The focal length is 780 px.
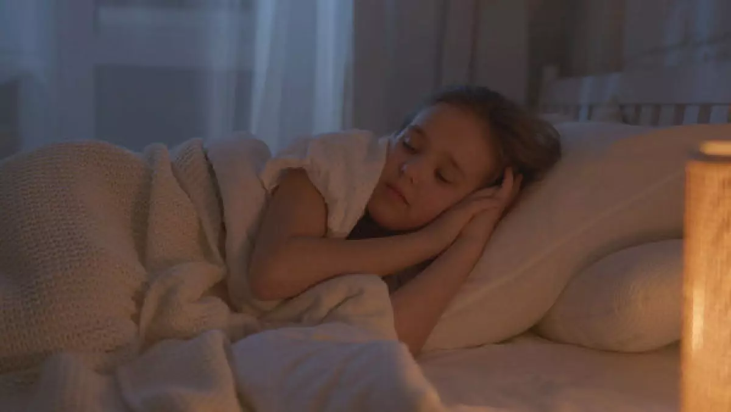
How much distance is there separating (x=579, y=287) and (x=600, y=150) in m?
0.22

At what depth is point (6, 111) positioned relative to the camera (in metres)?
1.93

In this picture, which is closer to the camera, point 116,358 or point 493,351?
point 116,358

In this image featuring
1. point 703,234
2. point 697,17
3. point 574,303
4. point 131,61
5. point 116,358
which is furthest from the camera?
point 131,61

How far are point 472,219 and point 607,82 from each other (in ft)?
2.43

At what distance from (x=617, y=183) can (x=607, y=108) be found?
1.95ft

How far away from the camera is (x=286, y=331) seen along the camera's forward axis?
2.80ft

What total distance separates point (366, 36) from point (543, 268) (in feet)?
3.68

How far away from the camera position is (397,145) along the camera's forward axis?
1.16m

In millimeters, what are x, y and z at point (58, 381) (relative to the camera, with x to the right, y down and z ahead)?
(-294, 168, 750)

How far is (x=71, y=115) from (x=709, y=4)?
148cm

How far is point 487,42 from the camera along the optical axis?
2.13 meters

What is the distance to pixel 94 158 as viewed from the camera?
108 cm

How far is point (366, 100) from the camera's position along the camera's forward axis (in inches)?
81.6

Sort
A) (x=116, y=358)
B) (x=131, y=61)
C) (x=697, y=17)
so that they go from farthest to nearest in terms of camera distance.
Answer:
(x=131, y=61) → (x=697, y=17) → (x=116, y=358)

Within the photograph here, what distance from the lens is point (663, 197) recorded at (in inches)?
43.3

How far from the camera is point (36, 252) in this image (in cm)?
90

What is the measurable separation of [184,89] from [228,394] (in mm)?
1422

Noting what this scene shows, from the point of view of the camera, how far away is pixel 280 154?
1100 mm

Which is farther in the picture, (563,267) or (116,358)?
(563,267)

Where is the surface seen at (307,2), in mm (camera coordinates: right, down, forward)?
(-150, -524, 2020)

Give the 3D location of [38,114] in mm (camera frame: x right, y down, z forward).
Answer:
(-806, -226, 1931)

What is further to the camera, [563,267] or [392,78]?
[392,78]
